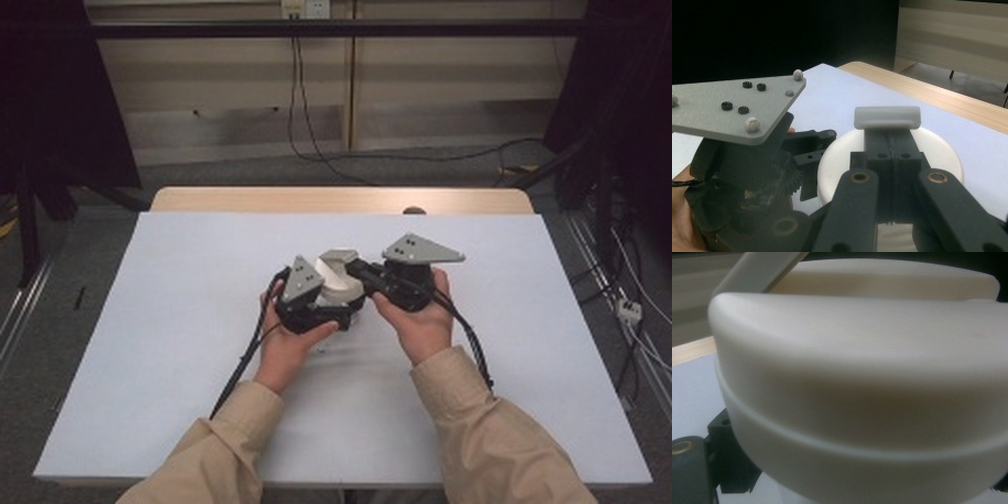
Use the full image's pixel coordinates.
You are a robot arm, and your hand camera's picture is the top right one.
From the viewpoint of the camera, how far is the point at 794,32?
832 millimetres

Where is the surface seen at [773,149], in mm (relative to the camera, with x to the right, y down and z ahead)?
(-32, 11, 122)

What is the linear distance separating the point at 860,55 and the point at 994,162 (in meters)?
0.94

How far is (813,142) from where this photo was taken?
7.31 inches

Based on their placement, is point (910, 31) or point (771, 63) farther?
point (910, 31)

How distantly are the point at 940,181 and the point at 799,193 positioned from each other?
8.59 inches

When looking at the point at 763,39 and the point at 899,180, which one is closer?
the point at 899,180

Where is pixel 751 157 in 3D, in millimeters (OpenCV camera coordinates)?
(-41, 15, 117)

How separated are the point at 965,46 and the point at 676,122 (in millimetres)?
1488

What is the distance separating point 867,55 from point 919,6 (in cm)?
53.8

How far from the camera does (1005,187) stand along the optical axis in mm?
234

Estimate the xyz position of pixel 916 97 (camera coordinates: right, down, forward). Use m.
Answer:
(0.145, -0.054, 0.438)

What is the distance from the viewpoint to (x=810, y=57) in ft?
3.00

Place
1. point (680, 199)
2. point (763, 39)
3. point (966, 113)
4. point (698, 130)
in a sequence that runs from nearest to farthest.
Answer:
1. point (698, 130)
2. point (680, 199)
3. point (966, 113)
4. point (763, 39)

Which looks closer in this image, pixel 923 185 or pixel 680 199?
pixel 923 185

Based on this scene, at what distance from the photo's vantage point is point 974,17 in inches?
46.42

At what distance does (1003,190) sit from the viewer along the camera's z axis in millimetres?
231

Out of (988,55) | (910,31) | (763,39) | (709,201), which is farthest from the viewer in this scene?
(910,31)

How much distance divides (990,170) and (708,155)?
0.27 metres

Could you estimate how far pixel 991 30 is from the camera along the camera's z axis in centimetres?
115.0

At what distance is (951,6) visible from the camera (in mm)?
1236

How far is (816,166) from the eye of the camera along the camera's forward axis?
0.17 metres
